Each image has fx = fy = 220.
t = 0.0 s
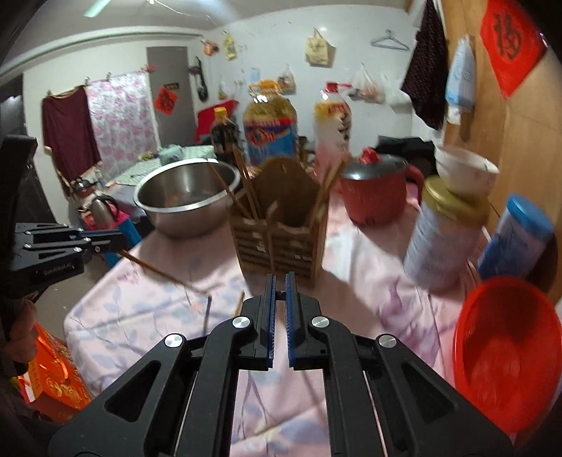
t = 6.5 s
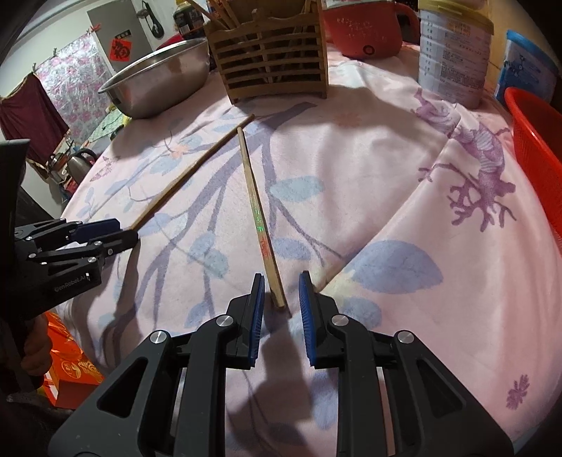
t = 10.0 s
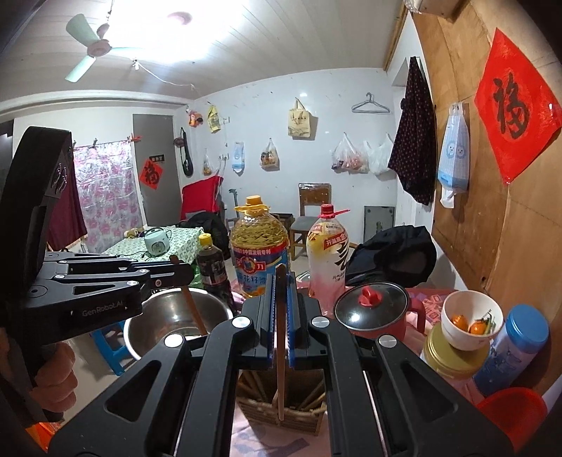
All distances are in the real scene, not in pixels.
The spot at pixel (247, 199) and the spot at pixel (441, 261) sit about 0.966 m from each other.
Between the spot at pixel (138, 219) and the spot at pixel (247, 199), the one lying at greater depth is the spot at pixel (138, 219).
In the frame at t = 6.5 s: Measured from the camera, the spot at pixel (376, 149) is 0.177 m away.
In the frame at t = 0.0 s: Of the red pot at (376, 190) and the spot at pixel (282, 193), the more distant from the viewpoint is the red pot at (376, 190).
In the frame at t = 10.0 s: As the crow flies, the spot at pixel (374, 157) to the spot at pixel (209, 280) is 2.168 m.
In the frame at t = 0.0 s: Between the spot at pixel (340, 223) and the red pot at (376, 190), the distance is 0.129 m.
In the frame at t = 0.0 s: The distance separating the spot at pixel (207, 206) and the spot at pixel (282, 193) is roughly 0.173 m.
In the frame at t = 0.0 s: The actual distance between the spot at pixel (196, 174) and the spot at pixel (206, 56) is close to 2.978 m.
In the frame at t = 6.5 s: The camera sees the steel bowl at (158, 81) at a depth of 0.270 m.
